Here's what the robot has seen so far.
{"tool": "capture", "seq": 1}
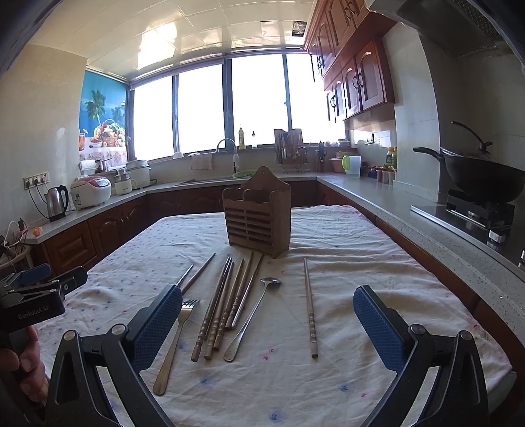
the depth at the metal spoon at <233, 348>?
200 millimeters

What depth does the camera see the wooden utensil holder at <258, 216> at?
423 millimeters

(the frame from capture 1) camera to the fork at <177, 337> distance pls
213 millimeters

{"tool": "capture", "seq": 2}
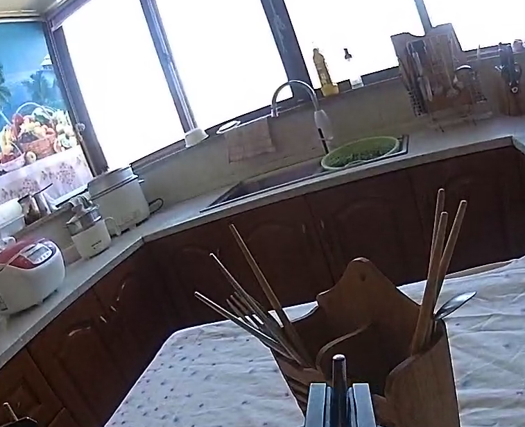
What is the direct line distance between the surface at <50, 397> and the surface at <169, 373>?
738 millimeters

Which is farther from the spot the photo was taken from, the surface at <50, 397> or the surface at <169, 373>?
The surface at <50, 397>

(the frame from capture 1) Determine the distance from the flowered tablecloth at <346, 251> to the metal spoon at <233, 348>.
313 millimeters

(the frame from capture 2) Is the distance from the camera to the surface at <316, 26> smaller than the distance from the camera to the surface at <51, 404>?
No

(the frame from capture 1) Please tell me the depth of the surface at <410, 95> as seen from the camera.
637 millimeters

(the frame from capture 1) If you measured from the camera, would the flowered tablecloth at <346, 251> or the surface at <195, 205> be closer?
The flowered tablecloth at <346, 251>

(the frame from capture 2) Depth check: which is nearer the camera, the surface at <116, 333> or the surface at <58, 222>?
The surface at <116, 333>

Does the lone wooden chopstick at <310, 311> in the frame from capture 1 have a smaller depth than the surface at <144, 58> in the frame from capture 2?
Yes

